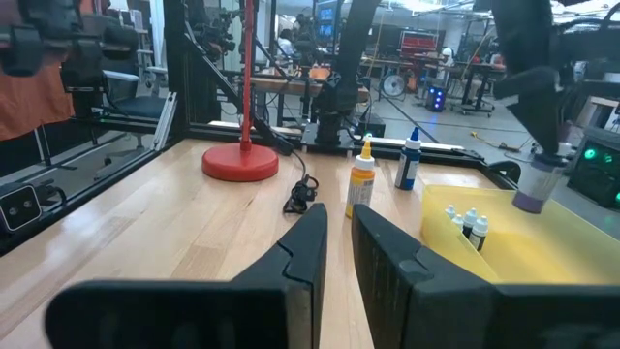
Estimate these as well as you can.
Viewing this photo upside down, on which side of the orange bottle near (362, 171) does the white cap near (470, 216) appear: left or right? Left
If a crop mistakenly cut the white cap near (470, 216) out of the photo, which half was removed, right or left? Right
